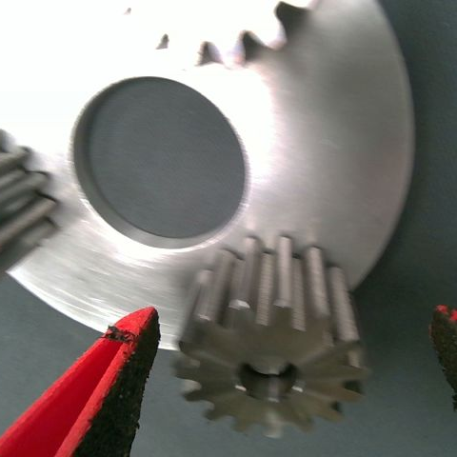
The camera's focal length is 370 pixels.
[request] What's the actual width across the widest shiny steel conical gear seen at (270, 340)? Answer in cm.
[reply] 4cm.
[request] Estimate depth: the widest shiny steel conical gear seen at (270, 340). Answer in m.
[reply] 0.09m.
